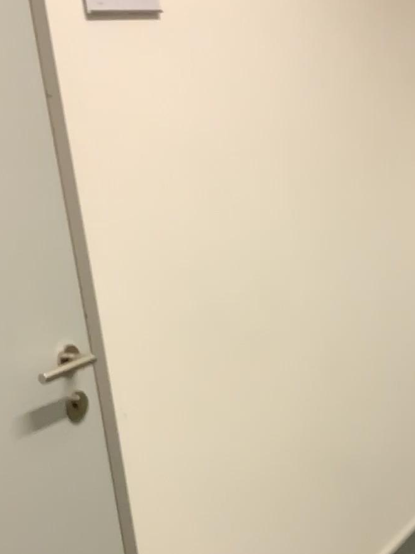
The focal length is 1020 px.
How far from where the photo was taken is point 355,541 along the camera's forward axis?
9.08 feet

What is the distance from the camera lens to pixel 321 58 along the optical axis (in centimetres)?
257

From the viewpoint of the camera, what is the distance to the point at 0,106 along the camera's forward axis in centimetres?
166

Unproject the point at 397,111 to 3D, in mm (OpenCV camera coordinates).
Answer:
(550, -477, 2948)

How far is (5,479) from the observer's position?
1652 millimetres

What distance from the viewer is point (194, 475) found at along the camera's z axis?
212 cm

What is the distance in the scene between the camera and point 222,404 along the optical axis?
2.21m

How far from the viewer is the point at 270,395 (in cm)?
238

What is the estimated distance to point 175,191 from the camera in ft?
6.76

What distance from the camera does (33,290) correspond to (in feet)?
5.65

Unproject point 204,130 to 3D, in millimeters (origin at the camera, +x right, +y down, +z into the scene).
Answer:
(-6, -304, 2148)

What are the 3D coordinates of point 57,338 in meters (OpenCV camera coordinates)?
(-0.26, 0.11, 1.77)
